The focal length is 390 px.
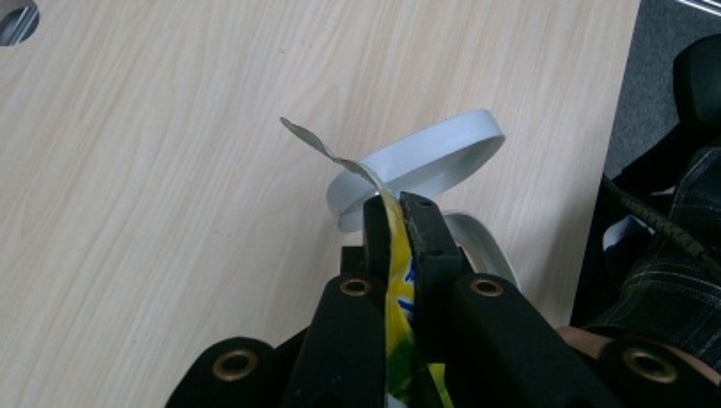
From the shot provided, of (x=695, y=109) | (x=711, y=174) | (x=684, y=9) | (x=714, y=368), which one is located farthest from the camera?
(x=684, y=9)

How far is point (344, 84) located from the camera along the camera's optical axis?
0.326 meters

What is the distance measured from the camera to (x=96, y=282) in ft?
0.951

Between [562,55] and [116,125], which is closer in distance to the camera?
[116,125]

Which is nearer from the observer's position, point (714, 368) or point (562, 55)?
point (714, 368)

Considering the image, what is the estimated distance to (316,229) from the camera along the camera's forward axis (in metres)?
0.303

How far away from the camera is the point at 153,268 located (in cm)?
29.3

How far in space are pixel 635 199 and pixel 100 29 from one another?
1.545 ft

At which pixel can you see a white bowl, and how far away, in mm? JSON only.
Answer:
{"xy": [431, 160], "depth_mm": 130}

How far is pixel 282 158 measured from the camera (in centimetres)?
31.2

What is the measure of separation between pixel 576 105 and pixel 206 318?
0.352 metres

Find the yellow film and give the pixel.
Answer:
[395,254]

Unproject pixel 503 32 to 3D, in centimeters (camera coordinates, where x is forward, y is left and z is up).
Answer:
(34.1, -12.9, 15.3)

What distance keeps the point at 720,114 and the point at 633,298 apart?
19.1 centimetres

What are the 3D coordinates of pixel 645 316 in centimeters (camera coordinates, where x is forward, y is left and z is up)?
(22.5, -16.9, -6.7)

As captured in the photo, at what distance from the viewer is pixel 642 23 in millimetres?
1076

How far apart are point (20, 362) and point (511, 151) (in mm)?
406

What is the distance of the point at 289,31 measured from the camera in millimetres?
332

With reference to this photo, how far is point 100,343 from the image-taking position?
0.283 m
